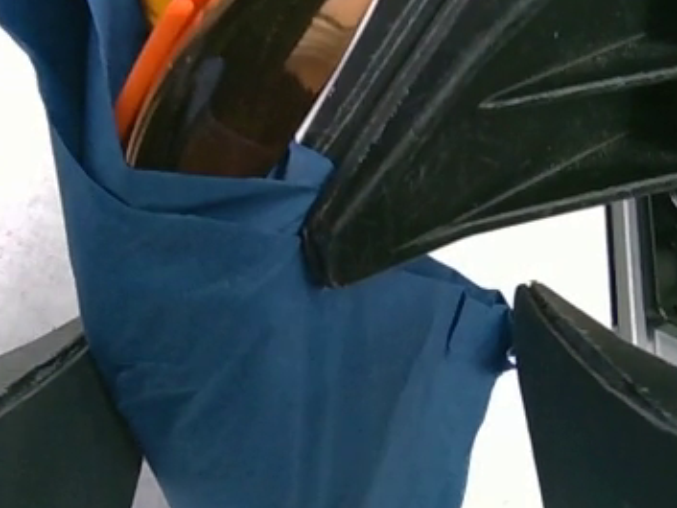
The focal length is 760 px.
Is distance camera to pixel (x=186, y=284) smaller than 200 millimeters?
yes
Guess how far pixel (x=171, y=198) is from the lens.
roughly 92 millimeters
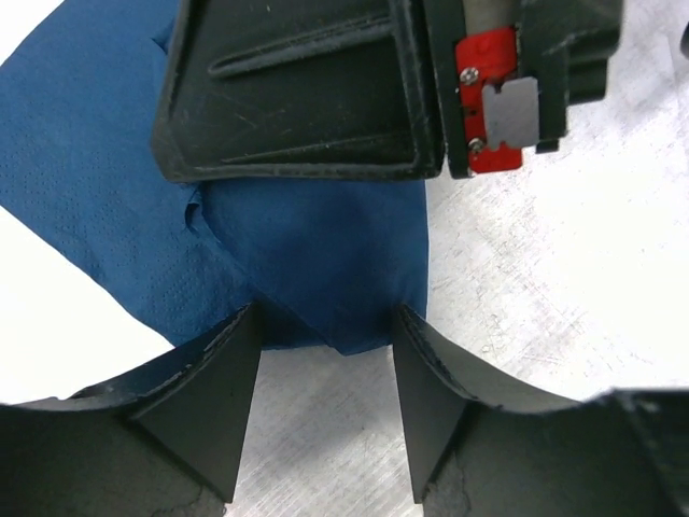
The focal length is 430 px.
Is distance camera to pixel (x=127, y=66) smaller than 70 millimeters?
no
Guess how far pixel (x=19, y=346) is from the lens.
roughly 143 millimeters
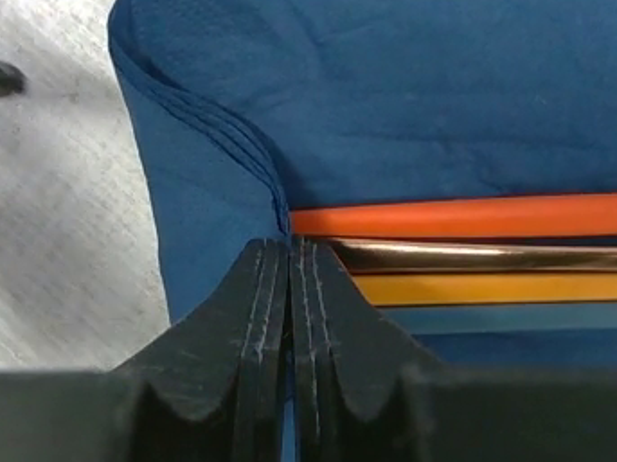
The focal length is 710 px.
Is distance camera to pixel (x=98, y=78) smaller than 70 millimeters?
no
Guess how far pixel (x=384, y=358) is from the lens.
roughly 84 millimeters
